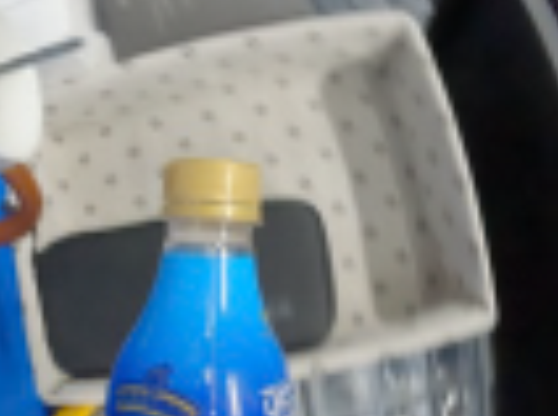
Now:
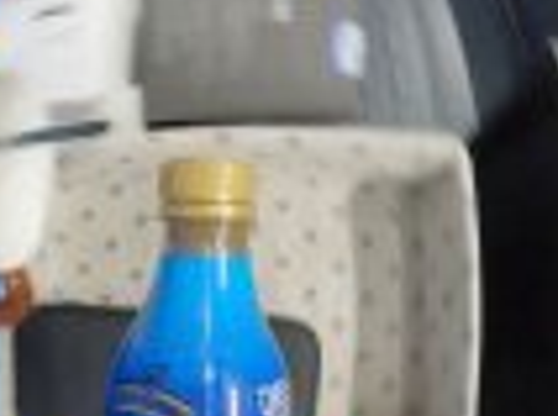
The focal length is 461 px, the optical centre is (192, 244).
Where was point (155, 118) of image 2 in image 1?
[125, 52]
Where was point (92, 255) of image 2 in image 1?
[95, 194]
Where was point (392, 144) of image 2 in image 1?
[343, 26]
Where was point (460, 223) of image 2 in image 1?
[425, 83]
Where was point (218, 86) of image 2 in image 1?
[177, 17]
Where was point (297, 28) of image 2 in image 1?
out of view
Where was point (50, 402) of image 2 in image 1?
[80, 330]
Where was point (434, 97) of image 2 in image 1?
[389, 1]
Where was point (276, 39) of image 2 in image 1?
out of view
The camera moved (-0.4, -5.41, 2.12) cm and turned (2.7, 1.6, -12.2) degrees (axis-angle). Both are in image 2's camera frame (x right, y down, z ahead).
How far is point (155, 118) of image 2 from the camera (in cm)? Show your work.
In image 1: (125, 52)
Lens distortion: too large to triangulate
Estimated depth ≈ 37.9 cm
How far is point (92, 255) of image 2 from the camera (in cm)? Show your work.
In image 1: (95, 194)
Lens distortion: small
With the camera's turn undone = (95, 194) rotated by (-2.7, -1.6, 12.2) degrees = (93, 195)
Disparity in y = 195 - 255 = -60 px
Pixels from centre = 195 - 244 = -49 px
Depth = (focal length · move down - pixels from centre · move ahead) / disparity = (461 · (-5.41) - (-49) · 2.12) / (-60) = (-2494.01 - (-103.88)) / (-60) = -2390.13 / (-60) = 39.8 cm
